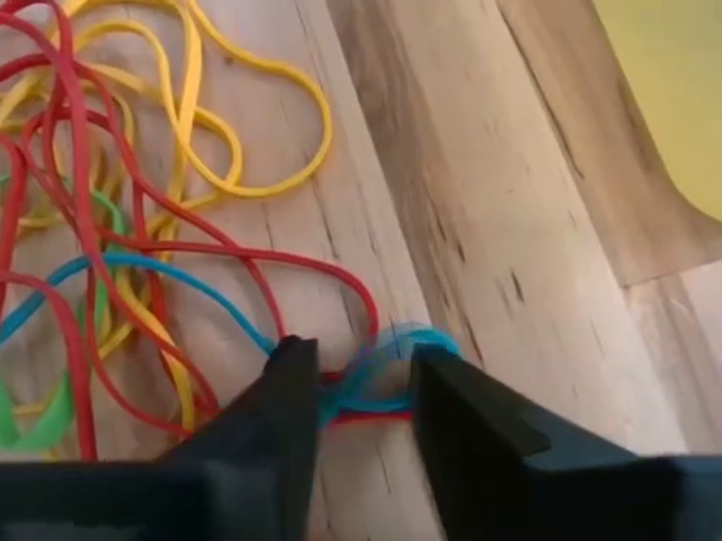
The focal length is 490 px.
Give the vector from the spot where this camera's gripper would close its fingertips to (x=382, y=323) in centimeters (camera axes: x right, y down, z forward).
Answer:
(0.3, -0.7, 0.4)

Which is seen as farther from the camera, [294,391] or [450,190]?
[450,190]

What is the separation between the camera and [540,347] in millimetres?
112

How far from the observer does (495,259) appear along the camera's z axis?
11.7 cm

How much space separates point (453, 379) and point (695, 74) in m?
0.11

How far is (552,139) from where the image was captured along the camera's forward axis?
0.12m

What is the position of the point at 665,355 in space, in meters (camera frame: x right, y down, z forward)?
(0.067, 0.019, 0.112)

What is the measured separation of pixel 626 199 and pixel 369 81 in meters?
0.07

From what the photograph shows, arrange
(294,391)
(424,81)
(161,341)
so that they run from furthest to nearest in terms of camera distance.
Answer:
(424,81)
(161,341)
(294,391)

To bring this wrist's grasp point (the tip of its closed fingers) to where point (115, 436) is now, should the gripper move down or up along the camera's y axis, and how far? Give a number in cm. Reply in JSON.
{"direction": "down", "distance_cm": 1.9}

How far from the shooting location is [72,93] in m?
0.12

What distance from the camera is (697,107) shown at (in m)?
0.13

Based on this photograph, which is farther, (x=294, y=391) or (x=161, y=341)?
(x=161, y=341)

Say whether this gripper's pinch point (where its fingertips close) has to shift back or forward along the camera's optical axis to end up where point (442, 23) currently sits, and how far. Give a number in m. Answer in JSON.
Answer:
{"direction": "forward", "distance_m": 0.024}

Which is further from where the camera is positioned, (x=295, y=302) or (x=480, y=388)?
(x=295, y=302)

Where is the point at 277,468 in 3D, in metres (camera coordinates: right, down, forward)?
(-0.010, 0.023, 0.057)

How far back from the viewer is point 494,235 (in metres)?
0.12

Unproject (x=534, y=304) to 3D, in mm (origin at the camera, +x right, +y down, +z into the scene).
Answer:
(40, 8, 115)

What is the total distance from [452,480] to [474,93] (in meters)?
0.09

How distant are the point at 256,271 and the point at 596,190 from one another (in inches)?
3.31

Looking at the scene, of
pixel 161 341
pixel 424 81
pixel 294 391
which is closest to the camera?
pixel 294 391

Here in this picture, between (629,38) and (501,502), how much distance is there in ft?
0.41

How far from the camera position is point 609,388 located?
110 millimetres

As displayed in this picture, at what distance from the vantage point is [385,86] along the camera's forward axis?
0.422 feet

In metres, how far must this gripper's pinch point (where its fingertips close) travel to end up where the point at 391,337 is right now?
0.007

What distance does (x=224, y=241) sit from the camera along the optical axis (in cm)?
11.5
